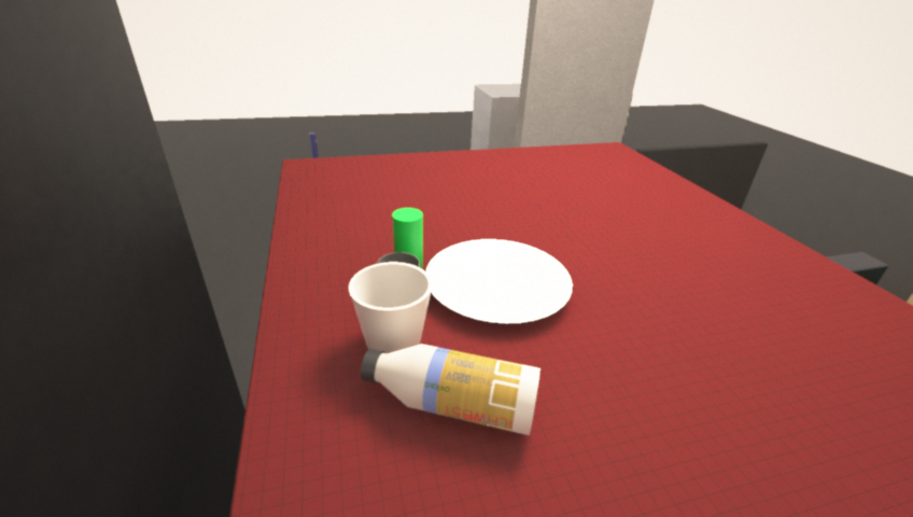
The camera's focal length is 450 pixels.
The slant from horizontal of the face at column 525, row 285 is 0 deg.
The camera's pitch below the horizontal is 32 deg.
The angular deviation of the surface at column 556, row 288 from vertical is 69 deg.
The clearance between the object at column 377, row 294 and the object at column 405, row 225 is 8.7 centimeters.
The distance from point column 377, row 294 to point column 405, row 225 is 10.9 centimeters.
